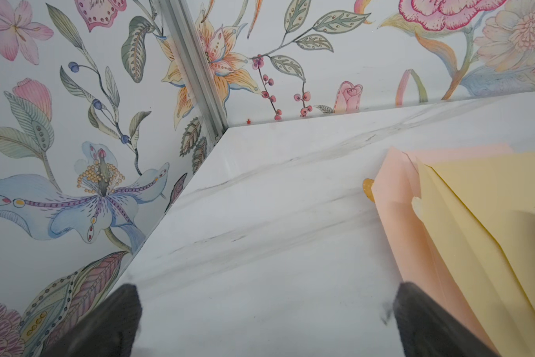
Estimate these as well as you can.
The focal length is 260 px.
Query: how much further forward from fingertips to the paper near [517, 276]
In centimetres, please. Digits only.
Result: 6.6
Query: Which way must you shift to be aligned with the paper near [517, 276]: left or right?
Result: right
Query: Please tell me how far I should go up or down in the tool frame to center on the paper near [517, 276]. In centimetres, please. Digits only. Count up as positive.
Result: -7.1
